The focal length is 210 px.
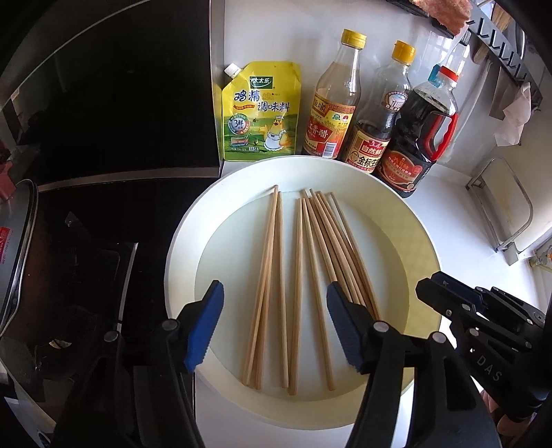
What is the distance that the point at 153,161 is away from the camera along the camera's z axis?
0.995ft

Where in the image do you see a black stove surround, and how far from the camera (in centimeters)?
[120, 103], 20.0 centimeters

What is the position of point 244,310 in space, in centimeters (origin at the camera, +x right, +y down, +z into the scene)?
(-3.2, 8.1, 20.4)

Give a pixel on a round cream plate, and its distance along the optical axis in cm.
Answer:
(424,241), 21.3 cm

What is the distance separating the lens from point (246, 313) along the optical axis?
20.2cm

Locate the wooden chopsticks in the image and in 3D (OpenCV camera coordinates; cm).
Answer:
(315, 275), at (4.4, 5.0, 22.7)

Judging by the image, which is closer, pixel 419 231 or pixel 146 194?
pixel 419 231

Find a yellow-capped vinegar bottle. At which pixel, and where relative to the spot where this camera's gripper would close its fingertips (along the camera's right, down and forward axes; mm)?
(334,100), offset (81, -213, 109)

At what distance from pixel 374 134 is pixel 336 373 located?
1.055ft

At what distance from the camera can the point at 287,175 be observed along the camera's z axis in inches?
10.49

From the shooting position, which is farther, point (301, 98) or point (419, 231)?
point (301, 98)

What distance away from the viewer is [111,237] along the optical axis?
0.25 meters

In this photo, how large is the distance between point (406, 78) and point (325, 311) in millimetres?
325

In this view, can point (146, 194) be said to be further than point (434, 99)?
Yes

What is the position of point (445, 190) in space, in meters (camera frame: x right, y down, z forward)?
(0.425, -0.101, 0.394)

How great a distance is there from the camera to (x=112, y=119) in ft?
0.71

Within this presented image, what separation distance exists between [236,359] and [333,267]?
0.15 m

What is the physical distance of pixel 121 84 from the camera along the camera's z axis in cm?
17.6

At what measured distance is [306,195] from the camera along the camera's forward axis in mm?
286

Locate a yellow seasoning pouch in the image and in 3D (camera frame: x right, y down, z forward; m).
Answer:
(260, 113), at (-0.024, -0.188, 0.301)

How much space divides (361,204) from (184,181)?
27.8 cm

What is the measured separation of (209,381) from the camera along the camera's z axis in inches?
4.68
